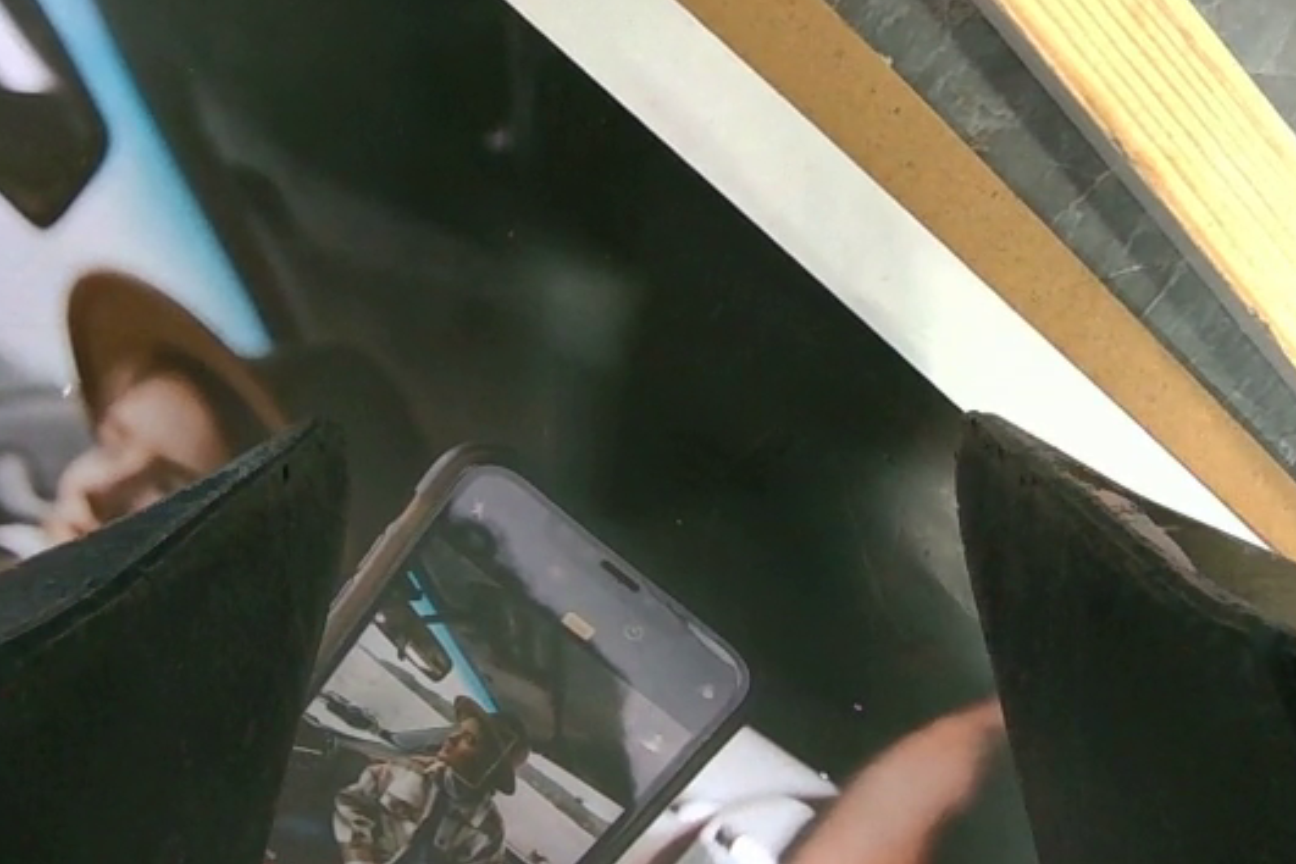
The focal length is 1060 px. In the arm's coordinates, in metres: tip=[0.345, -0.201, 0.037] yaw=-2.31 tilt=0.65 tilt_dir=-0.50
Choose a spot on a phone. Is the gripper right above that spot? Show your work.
Phone: pixel (525, 704)
Where the gripper would land: (671, 394)
Error right in the image ≈ -0.027 m
Error up in the image ≈ -0.061 m
Image right, in the arm's axes = (cos(yaw), sin(yaw)) = (cos(-2.31), sin(-2.31)) = (-0.674, -0.739)
Image up, in the arm's axes = (-sin(yaw), cos(yaw)) = (0.739, -0.674)
Move = error right × image right + error up × image up = -0.027 × (-0.674, -0.739) + (-0.061) × (0.739, -0.674) = (-0.027, 0.061) m
Goal = tip + move = (0.345, -0.201) + (-0.027, 0.061) = (0.318, -0.140) m
Distance to move = √((-0.027)² + 0.061²) = 0.067 m
Lined up (within 0.02 m)? 0.067 ≥ 0.02, so no
